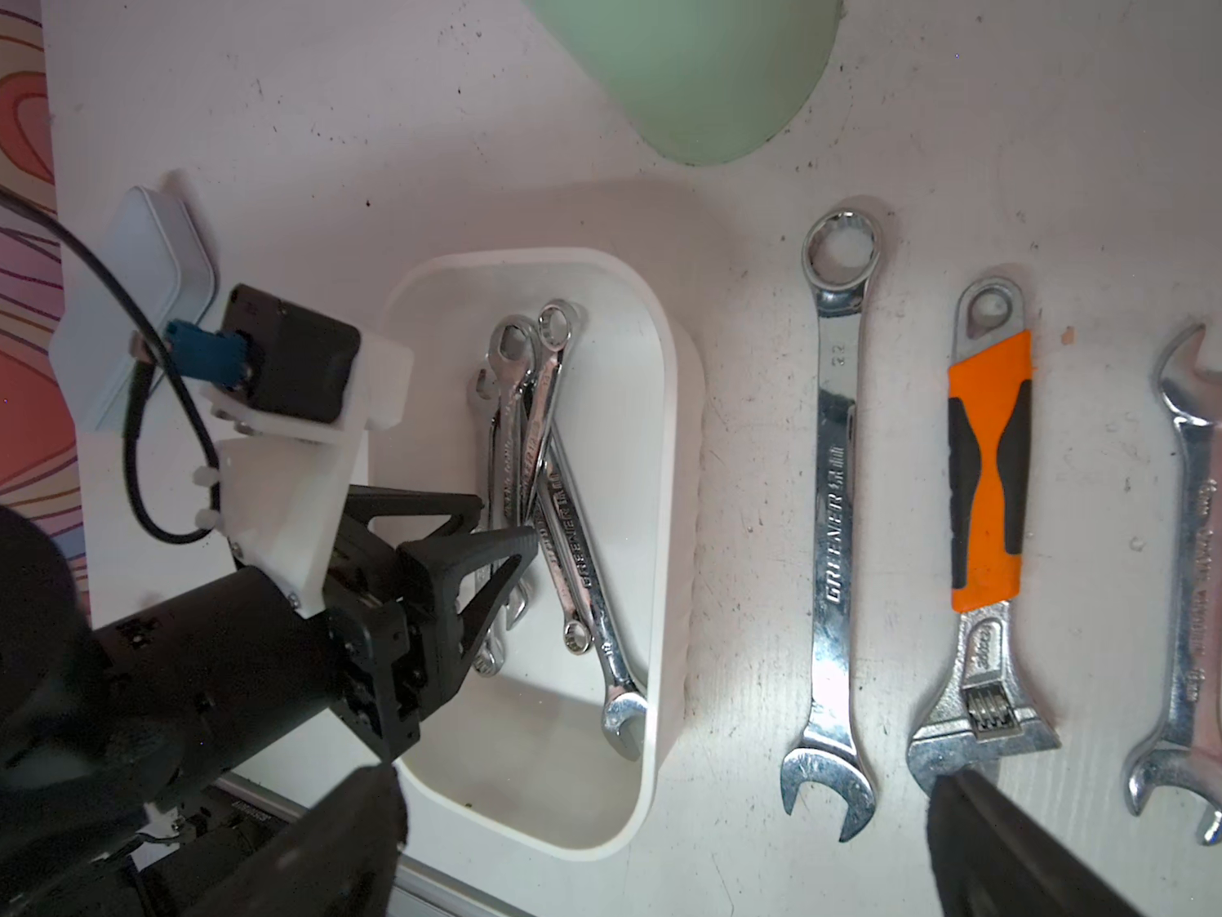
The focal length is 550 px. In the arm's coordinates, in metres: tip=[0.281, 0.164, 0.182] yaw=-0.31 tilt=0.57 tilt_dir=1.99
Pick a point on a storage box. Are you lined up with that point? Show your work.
Storage box: pixel (668, 509)
Going straight down, the gripper lands at: (828, 590)
Offset right in the picture ≈ -0.054 m
Offset up in the picture ≈ 0.037 m
Picture right, in the arm's axes = (cos(yaw), sin(yaw)) = (cos(-0.31), sin(-0.31)) = (0.952, -0.305)
Picture up, in the arm's axes = (-sin(yaw), cos(yaw)) = (0.305, 0.952)
Move = offset right · picture right + offset up · picture up = -0.054 · (0.952, -0.305) + 0.037 · (0.305, 0.952) = (-0.040, 0.052) m
Target = tip + move = (0.281, 0.164) + (-0.040, 0.052) = (0.241, 0.216) m
Distance to move = √((-0.040)² + 0.052²) = 0.066 m
Lined up (within 0.02 m)? 0.066 ≥ 0.02, so no
